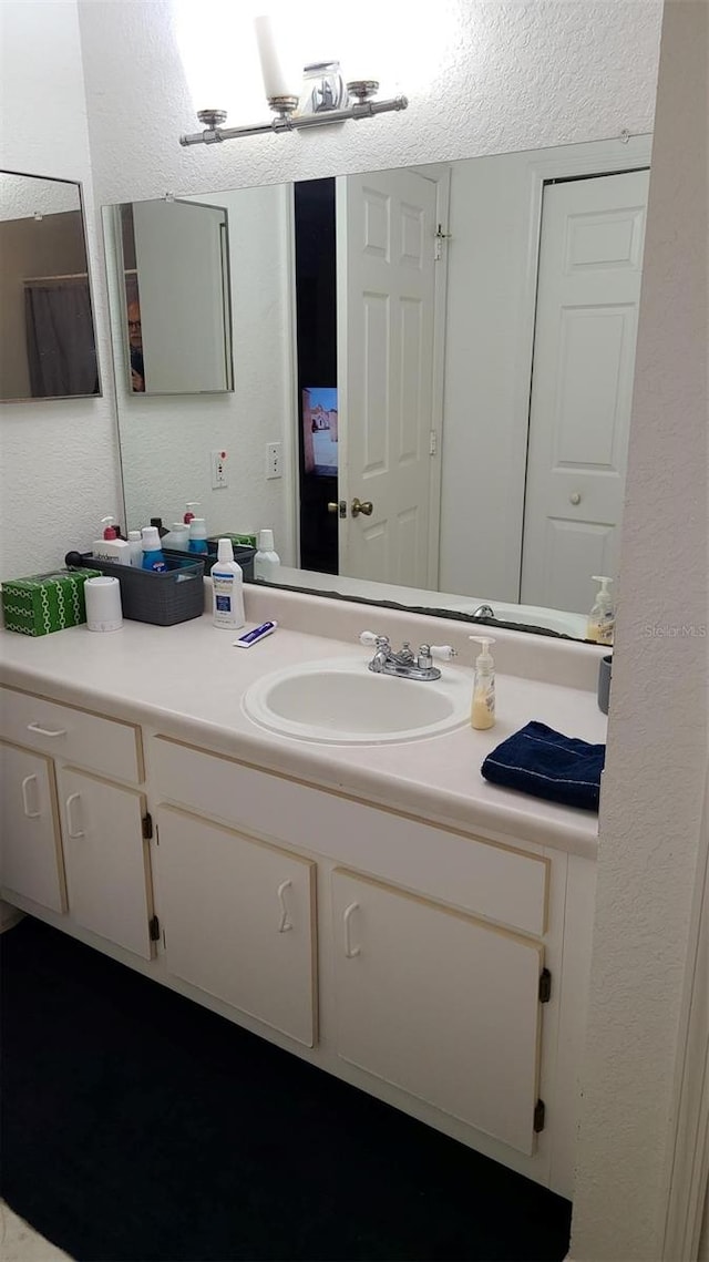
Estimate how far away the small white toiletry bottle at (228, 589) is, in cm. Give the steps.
Edges: (225, 538), (229, 629)
Physical span ≈ 20.8 cm
Span in pixels = √((229 - 225)² + (629 - 538)²) = 91 px
Focal length ≈ 930 px
Depth = focal length · physical span / span in pixels = 930 · 20.8 / 91 = 212.6 cm
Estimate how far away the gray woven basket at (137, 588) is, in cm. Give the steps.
Edges: (65, 564), (203, 569)
Physical span ≈ 32.4 cm
Span in pixels = √((203 - 65)² + (569 - 564)²) = 138 px
Depth = focal length · physical span / span in pixels = 930 · 32.4 / 138 = 218.3 cm
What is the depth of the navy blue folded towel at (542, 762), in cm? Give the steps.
Edges: (481, 766), (599, 803)
Physical span ≈ 18.2 cm
Span in pixels = √((599 - 481)² + (803 - 766)²) = 124 px
Depth = focal length · physical span / span in pixels = 930 · 18.2 / 124 = 136.5 cm
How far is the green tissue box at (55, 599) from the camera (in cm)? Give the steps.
Edges: (0, 594), (99, 574)
Physical span ≈ 23.0 cm
Span in pixels = √((99 - 0)² + (594 - 574)²) = 101 px
Depth = focal length · physical span / span in pixels = 930 · 23.0 / 101 = 211.8 cm
